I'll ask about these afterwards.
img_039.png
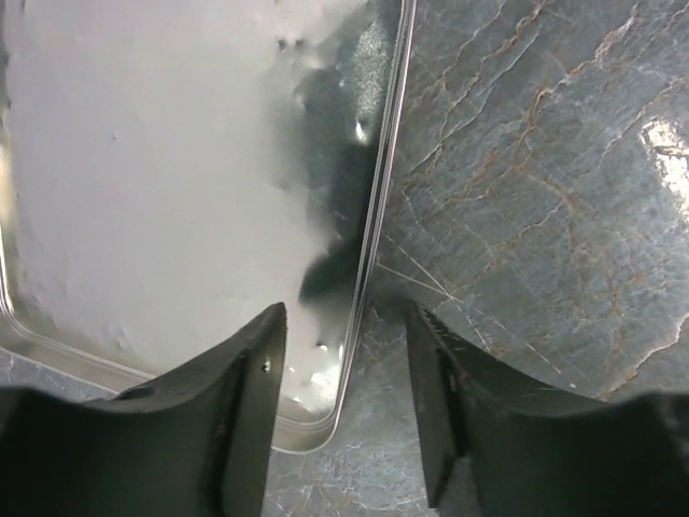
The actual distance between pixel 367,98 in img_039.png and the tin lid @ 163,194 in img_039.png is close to 8.9 cm.
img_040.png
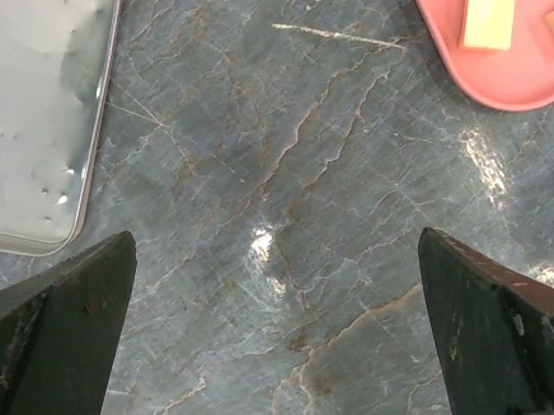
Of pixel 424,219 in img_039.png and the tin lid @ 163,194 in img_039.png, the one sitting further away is the tin lid @ 163,194 in img_039.png.
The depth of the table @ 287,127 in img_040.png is 24.9 cm.
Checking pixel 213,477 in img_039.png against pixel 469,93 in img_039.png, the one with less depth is pixel 213,477 in img_039.png.
